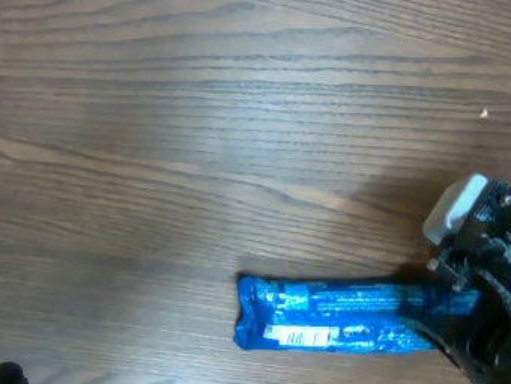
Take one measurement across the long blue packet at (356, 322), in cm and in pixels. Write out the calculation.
Actual size ≈ 5.3 cm
Edge pixels: (355, 351), (358, 282)
Size in pixels = √((358 - 355)² + (351 - 282)²) = 69 px
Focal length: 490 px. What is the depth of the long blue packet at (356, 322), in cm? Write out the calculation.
Depth = focal length × actual size / size in pixels = 490 × 5.3 / 69 = 37.6 cm
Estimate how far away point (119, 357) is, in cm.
36.8
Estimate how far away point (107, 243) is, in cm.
35.2
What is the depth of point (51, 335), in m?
0.357
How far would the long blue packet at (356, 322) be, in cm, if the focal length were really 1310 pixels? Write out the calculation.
Depth = focal length × actual size / size in pixels = 1310 × 5.3 / 69 = 100.6 cm
